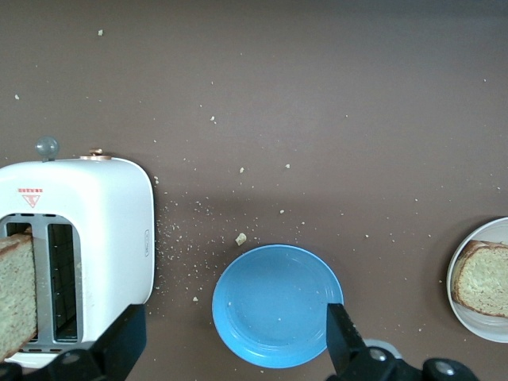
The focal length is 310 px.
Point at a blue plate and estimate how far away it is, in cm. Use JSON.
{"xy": [272, 295], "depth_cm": 47.6}
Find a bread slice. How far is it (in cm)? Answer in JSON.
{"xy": [480, 270], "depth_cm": 44.8}
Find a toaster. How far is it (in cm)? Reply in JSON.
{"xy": [87, 205], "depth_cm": 30.4}
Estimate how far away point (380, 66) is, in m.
0.437
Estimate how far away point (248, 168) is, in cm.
45.7
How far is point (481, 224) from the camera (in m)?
0.467
